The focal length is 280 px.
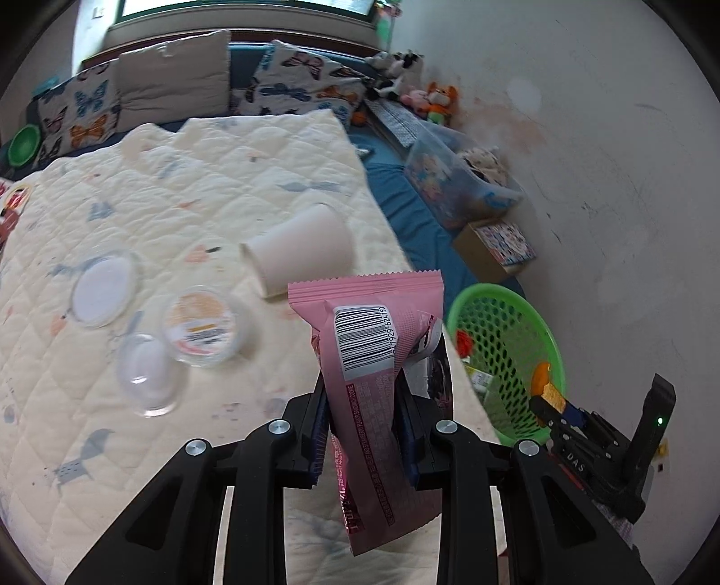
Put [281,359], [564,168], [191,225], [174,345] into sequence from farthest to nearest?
[564,168] → [191,225] → [281,359] → [174,345]

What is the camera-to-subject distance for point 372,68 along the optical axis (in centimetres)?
115.7

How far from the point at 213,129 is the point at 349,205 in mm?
282

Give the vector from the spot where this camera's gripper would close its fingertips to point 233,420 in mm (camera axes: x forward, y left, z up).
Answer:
(52, 95, -52)

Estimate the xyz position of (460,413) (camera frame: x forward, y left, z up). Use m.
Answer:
(0.247, -0.101, -0.106)

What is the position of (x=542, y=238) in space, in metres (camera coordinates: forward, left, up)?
(0.850, -0.683, 0.253)

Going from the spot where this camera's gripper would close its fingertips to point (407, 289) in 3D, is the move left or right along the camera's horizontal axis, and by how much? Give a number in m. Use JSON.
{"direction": "right", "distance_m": 0.023}

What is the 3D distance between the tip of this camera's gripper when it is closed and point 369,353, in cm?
3.6

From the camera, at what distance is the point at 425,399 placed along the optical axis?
94 mm

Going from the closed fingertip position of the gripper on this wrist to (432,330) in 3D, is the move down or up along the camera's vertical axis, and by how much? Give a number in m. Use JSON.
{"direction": "up", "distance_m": 0.024}

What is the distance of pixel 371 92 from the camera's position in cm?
119.3

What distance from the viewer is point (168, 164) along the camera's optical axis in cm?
29.1

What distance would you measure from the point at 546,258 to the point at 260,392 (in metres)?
1.03

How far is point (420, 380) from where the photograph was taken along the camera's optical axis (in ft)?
0.41

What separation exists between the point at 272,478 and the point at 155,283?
0.24m

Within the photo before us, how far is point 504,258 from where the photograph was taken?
2.771 ft

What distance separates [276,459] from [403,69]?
1.66 meters

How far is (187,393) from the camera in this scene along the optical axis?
179 mm

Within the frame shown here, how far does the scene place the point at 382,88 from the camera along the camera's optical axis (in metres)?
1.17

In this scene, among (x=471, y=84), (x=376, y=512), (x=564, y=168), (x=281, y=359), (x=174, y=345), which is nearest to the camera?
(x=376, y=512)

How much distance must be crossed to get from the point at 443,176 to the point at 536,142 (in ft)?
1.39

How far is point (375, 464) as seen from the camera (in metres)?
0.09

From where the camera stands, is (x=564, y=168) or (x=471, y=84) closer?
(x=564, y=168)

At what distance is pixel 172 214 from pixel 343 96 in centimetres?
132.6

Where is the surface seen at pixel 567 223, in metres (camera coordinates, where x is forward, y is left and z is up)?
(0.741, -0.734, 0.291)

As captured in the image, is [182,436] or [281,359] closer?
[182,436]

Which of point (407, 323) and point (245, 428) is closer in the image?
point (407, 323)
